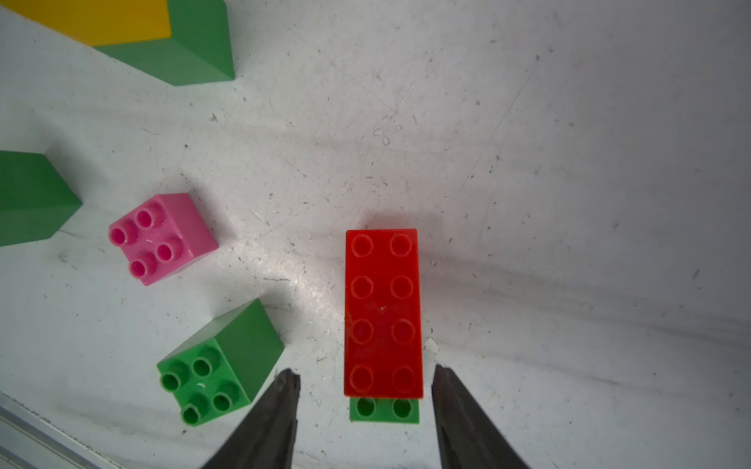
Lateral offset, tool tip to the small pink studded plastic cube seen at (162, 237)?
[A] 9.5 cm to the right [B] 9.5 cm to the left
B
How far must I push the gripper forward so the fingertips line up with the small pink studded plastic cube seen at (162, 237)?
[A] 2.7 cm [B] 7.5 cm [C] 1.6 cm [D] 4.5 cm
D
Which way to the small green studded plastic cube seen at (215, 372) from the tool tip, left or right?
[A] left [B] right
A
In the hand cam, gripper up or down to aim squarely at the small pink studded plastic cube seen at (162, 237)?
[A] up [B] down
A
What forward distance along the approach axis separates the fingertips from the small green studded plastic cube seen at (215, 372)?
1.1 cm
